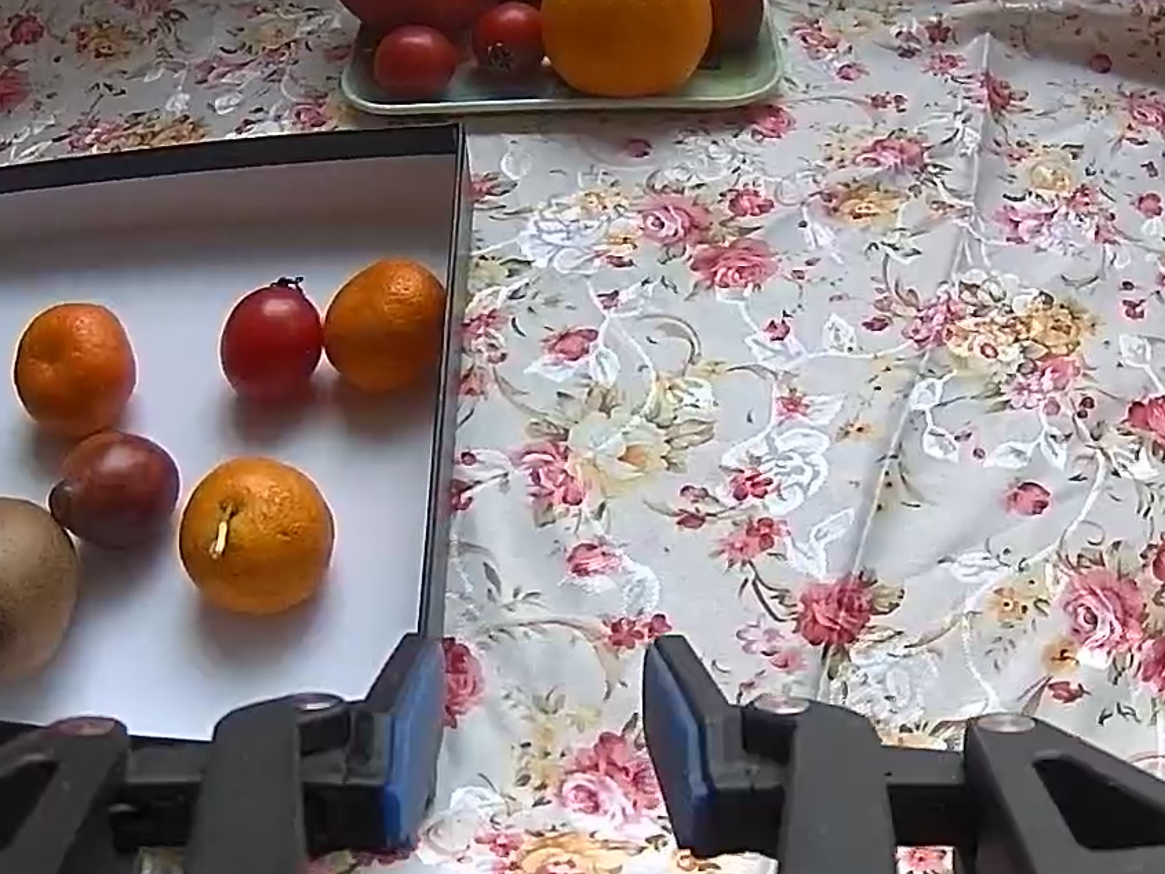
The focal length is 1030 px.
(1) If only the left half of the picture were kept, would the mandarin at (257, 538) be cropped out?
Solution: no
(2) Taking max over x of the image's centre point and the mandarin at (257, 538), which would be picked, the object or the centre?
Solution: the centre
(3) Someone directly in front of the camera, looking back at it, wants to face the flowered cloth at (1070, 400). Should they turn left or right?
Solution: left
